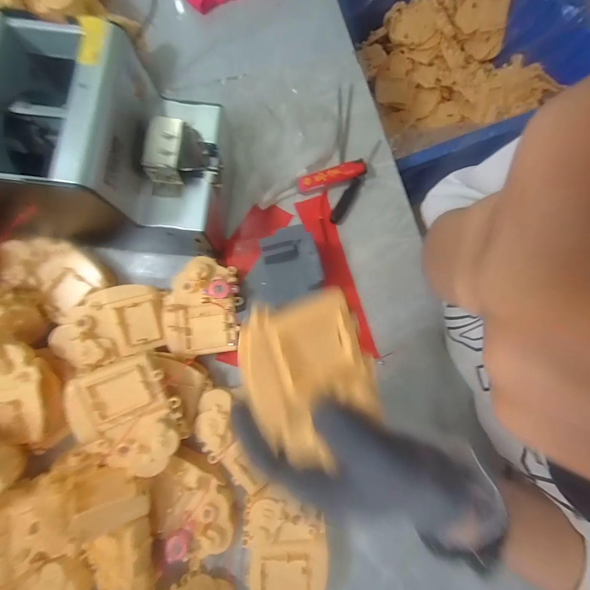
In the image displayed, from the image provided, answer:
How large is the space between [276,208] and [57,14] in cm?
29.8

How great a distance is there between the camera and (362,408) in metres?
0.164

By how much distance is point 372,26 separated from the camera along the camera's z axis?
61.3cm

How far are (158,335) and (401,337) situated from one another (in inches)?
9.98

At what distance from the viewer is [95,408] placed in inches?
9.21

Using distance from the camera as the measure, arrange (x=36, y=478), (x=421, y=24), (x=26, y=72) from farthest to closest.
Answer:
(x=421, y=24)
(x=36, y=478)
(x=26, y=72)

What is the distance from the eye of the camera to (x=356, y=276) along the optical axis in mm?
332

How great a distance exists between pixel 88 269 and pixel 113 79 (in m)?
0.186

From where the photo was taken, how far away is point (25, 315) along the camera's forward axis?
27.1 centimetres

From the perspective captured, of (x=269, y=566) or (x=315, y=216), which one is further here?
(x=315, y=216)

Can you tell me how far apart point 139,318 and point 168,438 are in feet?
0.381

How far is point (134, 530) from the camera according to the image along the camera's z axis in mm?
233

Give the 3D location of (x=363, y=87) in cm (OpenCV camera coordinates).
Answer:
(8.6, -25.9, 37.1)

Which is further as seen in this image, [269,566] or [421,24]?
[421,24]

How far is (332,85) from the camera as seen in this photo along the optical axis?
37.3cm

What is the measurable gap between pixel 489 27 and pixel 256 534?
917 mm

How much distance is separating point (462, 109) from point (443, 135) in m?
0.051

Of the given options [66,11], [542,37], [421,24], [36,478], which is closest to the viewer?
[36,478]

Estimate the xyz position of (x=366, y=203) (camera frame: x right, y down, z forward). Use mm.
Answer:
(85, -108, 351)

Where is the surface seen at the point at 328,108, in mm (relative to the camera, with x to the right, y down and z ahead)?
(41, -230, 365)

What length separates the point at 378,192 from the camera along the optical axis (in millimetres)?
353

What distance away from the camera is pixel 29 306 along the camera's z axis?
0.274 meters

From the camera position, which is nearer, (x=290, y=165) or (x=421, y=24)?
(x=290, y=165)
